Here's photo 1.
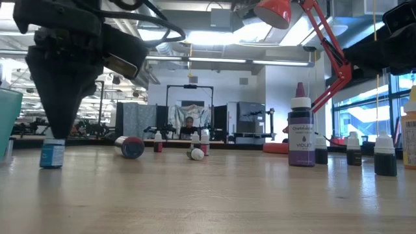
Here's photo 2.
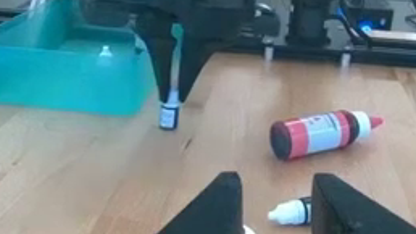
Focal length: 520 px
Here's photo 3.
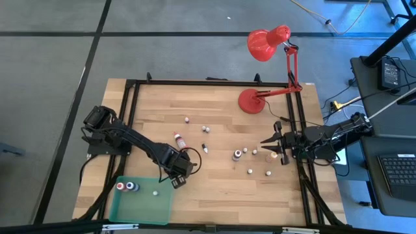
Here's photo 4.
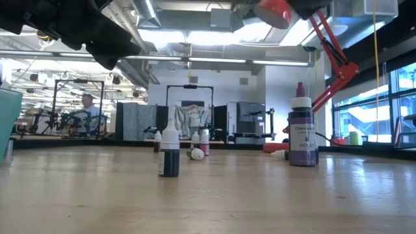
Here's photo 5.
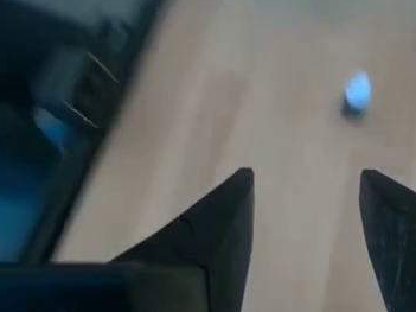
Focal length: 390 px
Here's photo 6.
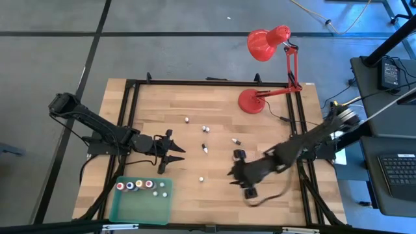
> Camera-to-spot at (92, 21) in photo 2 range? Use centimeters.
Judging by eye, the spot at (92, 21) in photo 2 is 44.9 centimetres from the camera.
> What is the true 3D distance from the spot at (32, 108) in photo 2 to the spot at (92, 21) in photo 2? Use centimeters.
distance from the spot at (32, 108) in photo 2 to the spot at (92, 21) in photo 2 is roughly 15.7 centimetres
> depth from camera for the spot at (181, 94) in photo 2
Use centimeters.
The depth of the spot at (181, 94) in photo 2 is 50.4 centimetres.
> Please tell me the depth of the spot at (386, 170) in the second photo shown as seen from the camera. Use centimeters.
Measured from the camera, the spot at (386, 170) in the second photo shown is 46.8 centimetres away.
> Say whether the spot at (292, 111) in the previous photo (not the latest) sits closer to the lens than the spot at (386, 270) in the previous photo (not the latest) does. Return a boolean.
false
